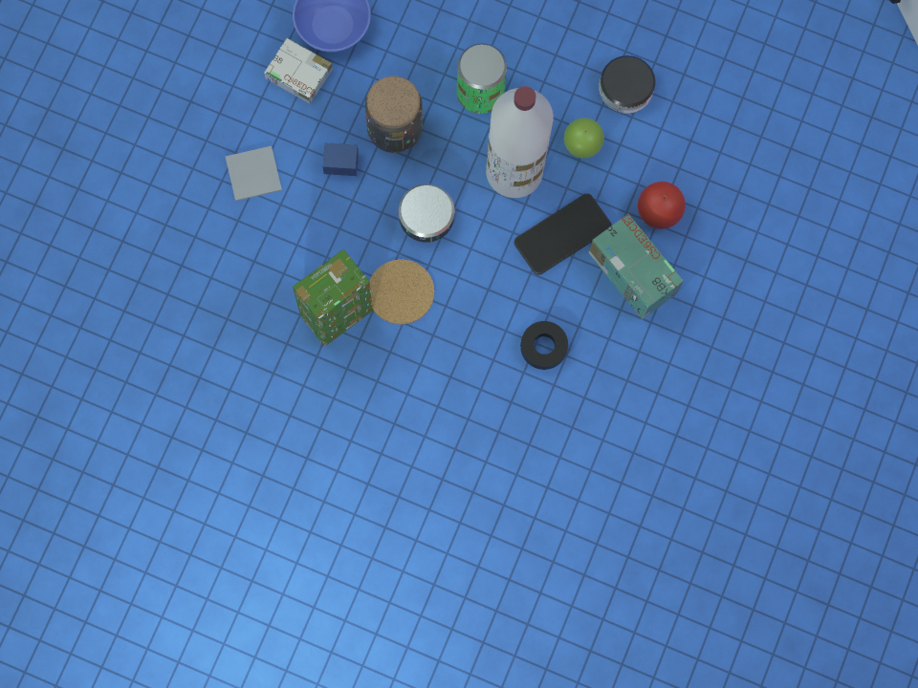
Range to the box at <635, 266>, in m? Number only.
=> 2.69
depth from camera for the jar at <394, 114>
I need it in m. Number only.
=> 2.70
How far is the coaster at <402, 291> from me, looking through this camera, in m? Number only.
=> 2.75
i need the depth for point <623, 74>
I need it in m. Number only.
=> 2.80
